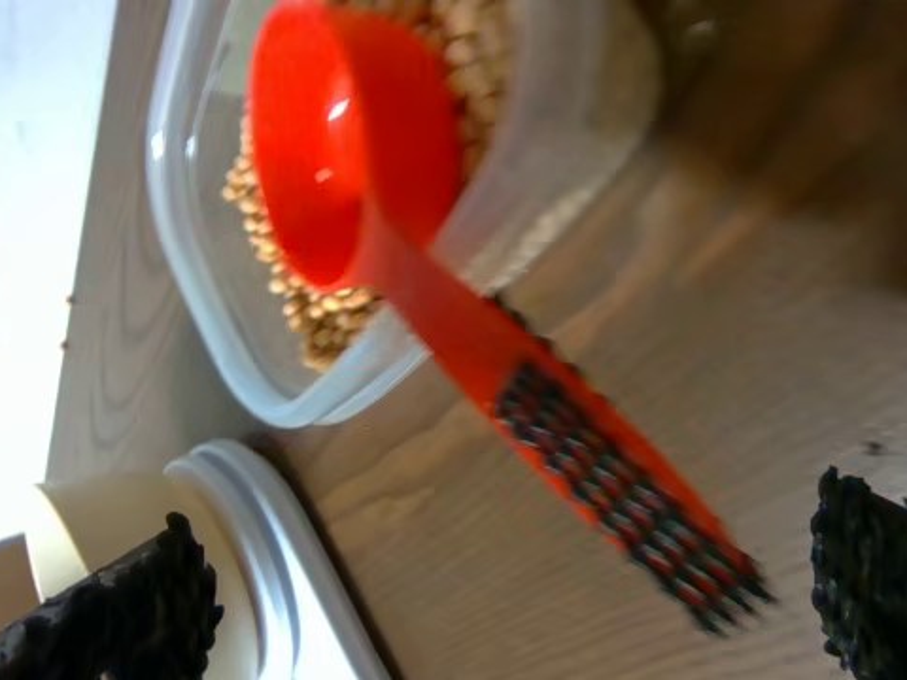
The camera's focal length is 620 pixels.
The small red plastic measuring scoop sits 0.082 metres from the gripper's fingertips.
